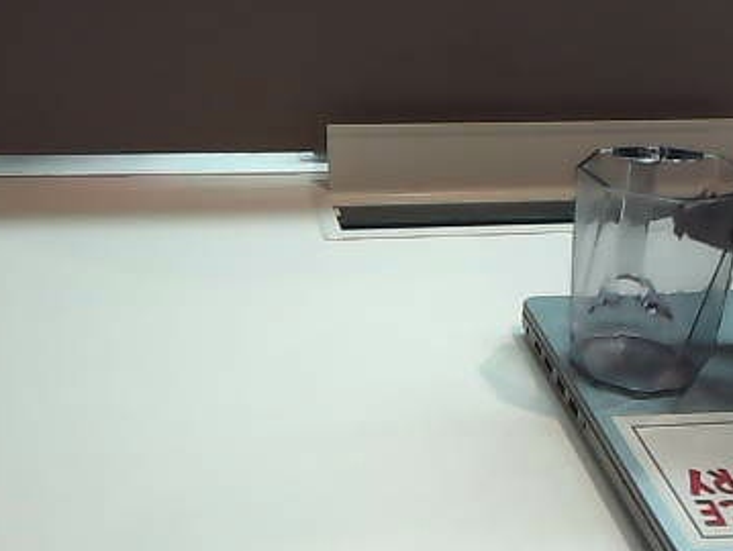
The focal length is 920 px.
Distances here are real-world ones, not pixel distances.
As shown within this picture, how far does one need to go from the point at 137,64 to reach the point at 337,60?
15.7 centimetres

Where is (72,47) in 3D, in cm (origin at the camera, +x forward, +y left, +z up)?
(72.6, 22.5, 17.3)

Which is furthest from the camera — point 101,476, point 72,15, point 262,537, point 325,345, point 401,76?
point 401,76

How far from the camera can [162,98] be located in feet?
2.472

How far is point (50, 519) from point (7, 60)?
0.454 meters

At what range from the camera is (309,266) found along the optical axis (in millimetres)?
628

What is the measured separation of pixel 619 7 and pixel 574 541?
1.723 ft

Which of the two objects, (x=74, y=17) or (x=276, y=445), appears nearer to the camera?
(x=276, y=445)

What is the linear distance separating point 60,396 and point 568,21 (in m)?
0.513

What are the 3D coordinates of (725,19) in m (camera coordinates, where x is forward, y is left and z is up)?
(0.786, -0.300, 0.214)

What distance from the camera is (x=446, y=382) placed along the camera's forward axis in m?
0.492

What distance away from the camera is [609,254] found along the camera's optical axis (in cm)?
43.8

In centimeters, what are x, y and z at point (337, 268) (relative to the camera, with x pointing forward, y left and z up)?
(62.6, 1.9, 0.5)

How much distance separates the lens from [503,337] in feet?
1.774

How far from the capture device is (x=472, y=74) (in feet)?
2.552

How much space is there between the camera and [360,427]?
45.1 cm

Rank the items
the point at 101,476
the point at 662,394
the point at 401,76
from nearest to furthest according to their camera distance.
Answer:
the point at 101,476
the point at 662,394
the point at 401,76

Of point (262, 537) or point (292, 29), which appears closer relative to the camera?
point (262, 537)

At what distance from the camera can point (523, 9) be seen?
2.485ft

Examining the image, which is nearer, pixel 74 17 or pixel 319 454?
pixel 319 454

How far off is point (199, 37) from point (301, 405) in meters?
0.377

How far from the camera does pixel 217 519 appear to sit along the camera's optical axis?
38.6 centimetres

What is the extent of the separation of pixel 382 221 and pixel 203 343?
22.7 centimetres
